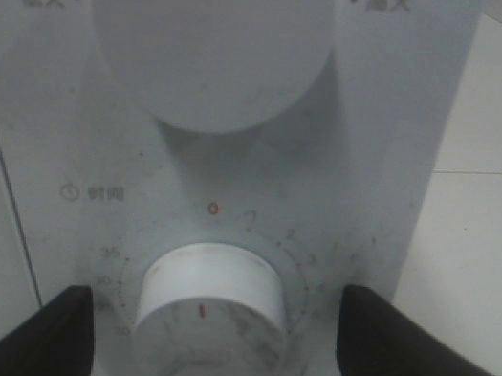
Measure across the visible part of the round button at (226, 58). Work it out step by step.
Physical span ≈ 3.4 cm
Edges: (104, 58), (326, 58)
Apparent span = 326 − 104 = 222 px
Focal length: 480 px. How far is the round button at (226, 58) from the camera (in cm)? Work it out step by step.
Depth = focal length × physical span ÷ apparent span = 480 × 3.4 ÷ 222 = 7.4 cm
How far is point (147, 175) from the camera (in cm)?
10.4
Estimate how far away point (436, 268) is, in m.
0.301
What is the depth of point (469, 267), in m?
0.303
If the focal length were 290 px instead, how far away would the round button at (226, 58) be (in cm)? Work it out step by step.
Depth = focal length × physical span ÷ apparent span = 290 × 3.4 ÷ 222 = 4.4 cm
